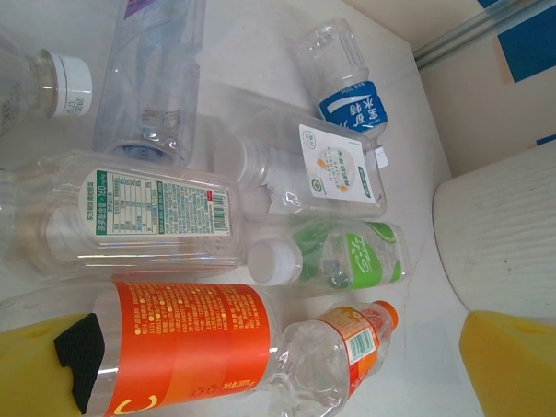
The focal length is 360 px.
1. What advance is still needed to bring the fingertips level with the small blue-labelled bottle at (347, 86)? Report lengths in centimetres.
30.7 cm.
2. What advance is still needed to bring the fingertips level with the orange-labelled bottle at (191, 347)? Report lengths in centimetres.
4.7 cm.
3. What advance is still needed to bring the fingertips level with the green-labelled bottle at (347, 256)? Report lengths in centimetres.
15.6 cm.
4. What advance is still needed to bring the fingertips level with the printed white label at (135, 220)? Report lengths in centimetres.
7.3 cm.
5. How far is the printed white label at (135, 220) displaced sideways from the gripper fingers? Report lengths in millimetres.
65 mm to the left.
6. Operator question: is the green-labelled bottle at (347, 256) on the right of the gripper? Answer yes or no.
Yes.
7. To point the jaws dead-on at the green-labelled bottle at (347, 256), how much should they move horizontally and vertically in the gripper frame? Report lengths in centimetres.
5.2 cm to the right, then 8.6 cm down.
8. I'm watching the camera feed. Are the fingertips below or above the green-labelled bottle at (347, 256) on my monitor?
Below.
